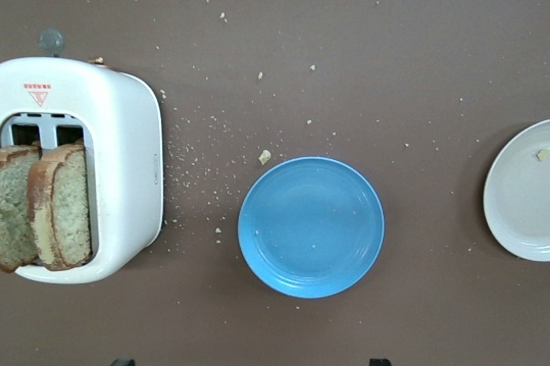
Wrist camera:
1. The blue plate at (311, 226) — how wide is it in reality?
My estimate is 19.9 centimetres.
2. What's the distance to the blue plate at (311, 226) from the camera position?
The depth is 55.6 centimetres.
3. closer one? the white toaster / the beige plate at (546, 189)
Closer: the white toaster
